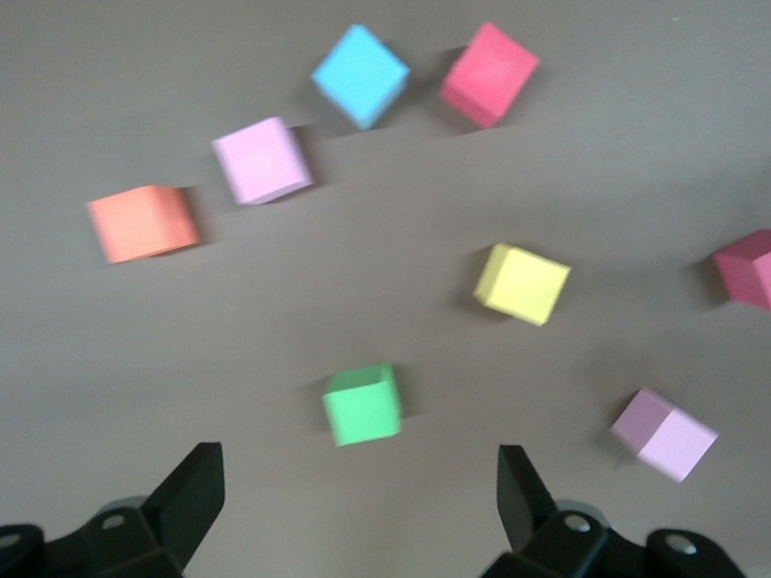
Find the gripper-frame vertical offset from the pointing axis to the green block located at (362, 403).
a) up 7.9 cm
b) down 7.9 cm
b)

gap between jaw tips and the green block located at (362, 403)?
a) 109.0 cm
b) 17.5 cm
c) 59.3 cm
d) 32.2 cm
d)

